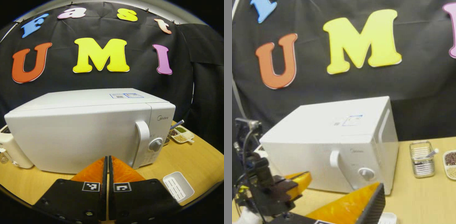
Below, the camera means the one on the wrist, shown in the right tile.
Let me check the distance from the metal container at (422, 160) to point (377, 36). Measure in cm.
62.8 cm
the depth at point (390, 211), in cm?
42.1 cm
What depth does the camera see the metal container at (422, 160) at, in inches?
20.4 in
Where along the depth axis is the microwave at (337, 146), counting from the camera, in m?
0.433 m
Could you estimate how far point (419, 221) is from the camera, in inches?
13.9 in
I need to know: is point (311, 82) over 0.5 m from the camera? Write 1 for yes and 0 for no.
1
